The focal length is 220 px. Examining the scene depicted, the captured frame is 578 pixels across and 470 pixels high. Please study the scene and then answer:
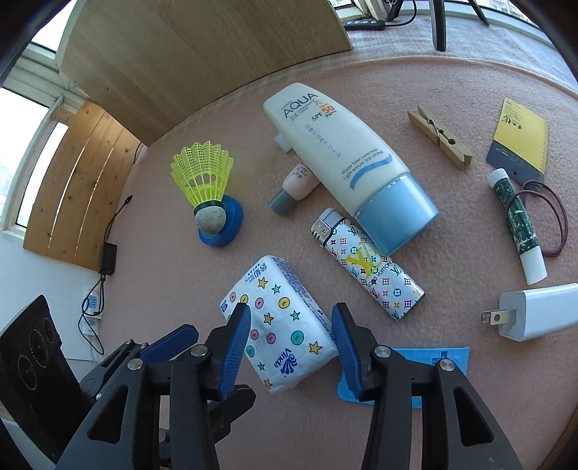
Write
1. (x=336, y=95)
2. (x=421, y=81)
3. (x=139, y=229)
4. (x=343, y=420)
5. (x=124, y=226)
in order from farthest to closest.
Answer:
(x=124, y=226) > (x=139, y=229) > (x=336, y=95) > (x=421, y=81) > (x=343, y=420)

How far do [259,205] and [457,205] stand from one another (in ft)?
0.504

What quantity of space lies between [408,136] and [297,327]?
153 mm

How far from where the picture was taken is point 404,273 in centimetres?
11.2

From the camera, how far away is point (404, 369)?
0.064 meters

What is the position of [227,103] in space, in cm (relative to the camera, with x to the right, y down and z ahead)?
(-10.1, -23.6, 28.9)

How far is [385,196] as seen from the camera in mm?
105

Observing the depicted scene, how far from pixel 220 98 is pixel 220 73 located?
0.180 ft

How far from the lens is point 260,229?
0.182m

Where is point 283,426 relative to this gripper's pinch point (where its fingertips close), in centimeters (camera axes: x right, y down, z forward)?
(-0.6, 9.4, 0.0)

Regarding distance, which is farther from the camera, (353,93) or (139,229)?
(139,229)

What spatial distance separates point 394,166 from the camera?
105 millimetres

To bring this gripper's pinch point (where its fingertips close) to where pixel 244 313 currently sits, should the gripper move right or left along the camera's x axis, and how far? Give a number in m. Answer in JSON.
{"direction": "left", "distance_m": 0.025}

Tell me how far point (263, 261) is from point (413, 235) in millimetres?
88

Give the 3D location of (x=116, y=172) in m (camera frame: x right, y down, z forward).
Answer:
(-0.500, -0.227, 0.469)

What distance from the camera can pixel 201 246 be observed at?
0.219 metres

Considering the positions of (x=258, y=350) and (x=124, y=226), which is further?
(x=124, y=226)

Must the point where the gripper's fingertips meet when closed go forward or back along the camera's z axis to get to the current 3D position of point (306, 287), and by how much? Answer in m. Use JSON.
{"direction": "forward", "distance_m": 0.020}

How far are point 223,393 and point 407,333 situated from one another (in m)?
0.101

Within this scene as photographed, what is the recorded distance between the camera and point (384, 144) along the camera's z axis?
0.110 metres

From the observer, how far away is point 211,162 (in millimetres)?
176

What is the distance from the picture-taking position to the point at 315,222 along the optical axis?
145 millimetres

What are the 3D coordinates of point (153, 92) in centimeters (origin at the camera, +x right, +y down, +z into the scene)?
(-27.0, -31.5, 29.4)

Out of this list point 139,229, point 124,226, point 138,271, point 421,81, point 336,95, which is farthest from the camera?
point 124,226

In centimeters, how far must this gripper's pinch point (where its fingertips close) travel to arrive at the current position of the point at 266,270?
3.0

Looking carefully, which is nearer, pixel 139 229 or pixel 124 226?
pixel 139 229
